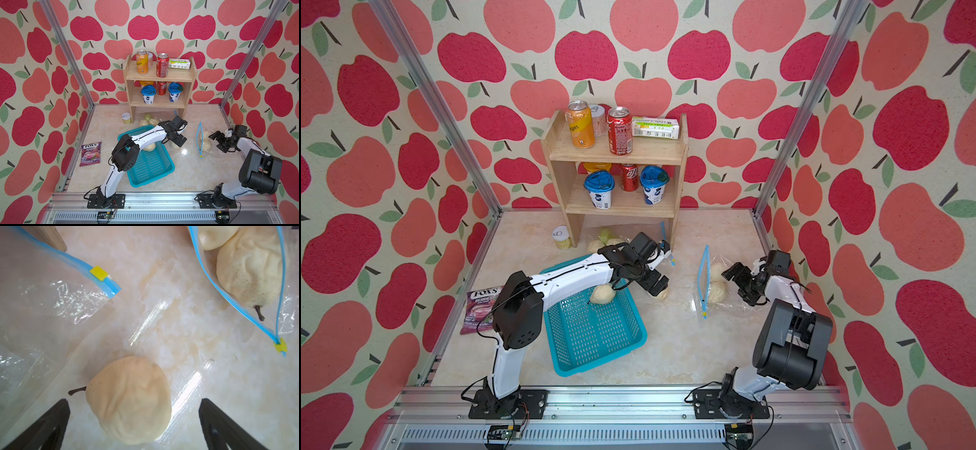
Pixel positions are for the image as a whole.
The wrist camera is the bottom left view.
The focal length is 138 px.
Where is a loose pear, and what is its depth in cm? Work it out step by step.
Position in the image: (128, 411)
Endpoints: (98, 421), (168, 381)
Apparent size = √((168 - 98)² + (421 - 381)²) = 81 px
Real size ≈ 7.2 cm
Distance = focal length × real size / apparent size = 138 × 7.2 / 81 = 12.3 cm
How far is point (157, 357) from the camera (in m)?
0.18
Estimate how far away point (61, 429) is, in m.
0.09
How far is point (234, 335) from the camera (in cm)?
19.6
